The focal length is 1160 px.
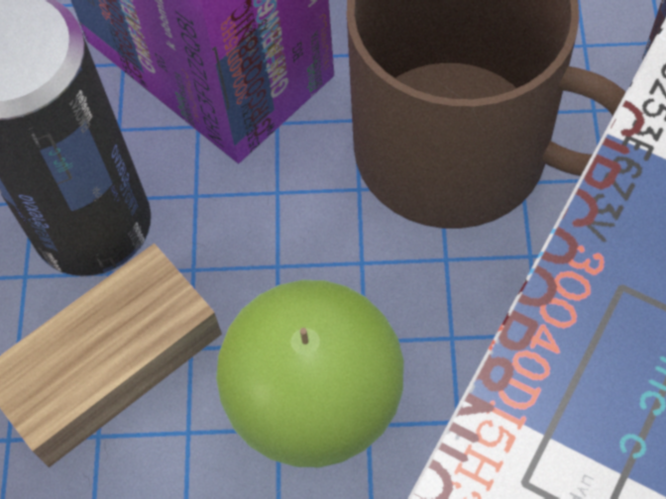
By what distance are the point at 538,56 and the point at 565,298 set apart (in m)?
0.242

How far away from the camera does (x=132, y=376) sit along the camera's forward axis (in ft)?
1.509

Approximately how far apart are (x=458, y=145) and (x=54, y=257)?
6.93 inches

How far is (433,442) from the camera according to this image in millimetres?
466

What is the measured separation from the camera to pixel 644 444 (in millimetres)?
261

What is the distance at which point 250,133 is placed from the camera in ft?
1.691

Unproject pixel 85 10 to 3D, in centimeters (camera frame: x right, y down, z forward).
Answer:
(-11.2, -10.8, 52.6)

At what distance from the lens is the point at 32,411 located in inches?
17.87

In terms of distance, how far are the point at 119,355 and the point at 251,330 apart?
68 millimetres

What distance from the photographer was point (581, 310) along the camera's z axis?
276mm

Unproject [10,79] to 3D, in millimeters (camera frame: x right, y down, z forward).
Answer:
(-108, -57, 390)

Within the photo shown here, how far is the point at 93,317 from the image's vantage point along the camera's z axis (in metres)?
0.470

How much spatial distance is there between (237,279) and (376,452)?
0.097 m

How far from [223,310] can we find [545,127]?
6.11 inches

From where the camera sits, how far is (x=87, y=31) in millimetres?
546

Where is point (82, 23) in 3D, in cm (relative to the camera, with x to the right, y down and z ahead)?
(-11.7, -10.6, 54.3)

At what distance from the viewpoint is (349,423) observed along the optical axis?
1.369 feet

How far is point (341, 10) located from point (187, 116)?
96 millimetres
